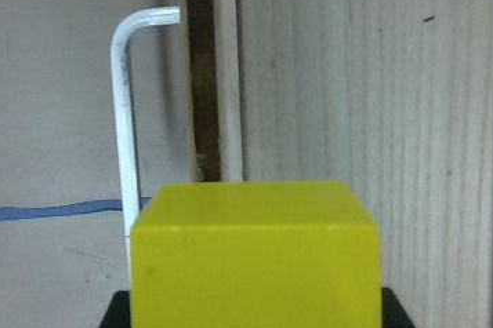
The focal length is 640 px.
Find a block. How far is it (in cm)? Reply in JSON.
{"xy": [256, 276], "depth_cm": 12.7}
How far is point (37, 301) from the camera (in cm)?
45.4
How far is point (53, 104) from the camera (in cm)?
42.6
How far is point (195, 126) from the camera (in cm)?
23.6
